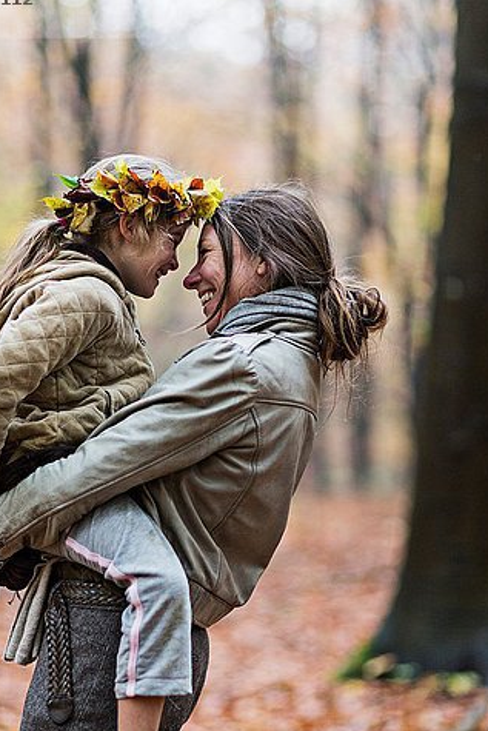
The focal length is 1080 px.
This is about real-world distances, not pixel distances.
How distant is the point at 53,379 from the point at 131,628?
592mm

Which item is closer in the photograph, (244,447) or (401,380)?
(244,447)

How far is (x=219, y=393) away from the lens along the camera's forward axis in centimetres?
243

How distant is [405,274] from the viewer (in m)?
20.0

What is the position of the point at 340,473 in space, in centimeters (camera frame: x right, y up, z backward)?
(289, -321, -3203)

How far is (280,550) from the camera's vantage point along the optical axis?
15.3 metres

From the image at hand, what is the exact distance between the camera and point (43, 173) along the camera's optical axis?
17.9m

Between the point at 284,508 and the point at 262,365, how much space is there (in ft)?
1.22

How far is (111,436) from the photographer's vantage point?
2.37m

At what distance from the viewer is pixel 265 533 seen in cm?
258

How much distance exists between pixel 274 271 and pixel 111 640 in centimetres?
97

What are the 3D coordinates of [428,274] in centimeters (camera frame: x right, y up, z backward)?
(329, 162, -1926)

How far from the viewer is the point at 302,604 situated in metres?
11.4

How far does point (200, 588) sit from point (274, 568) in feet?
37.8

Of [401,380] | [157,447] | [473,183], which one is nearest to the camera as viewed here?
[157,447]

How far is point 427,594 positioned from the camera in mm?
6989

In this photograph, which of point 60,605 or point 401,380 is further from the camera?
point 401,380

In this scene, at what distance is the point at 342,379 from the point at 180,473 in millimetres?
612

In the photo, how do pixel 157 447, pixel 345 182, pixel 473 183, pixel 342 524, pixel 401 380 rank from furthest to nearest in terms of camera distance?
pixel 401 380, pixel 345 182, pixel 342 524, pixel 473 183, pixel 157 447

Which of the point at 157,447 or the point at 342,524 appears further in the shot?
the point at 342,524

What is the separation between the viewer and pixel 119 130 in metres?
18.3

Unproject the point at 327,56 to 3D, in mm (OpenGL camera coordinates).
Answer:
(1652, 6152, -21559)

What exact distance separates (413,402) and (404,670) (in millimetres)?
12776
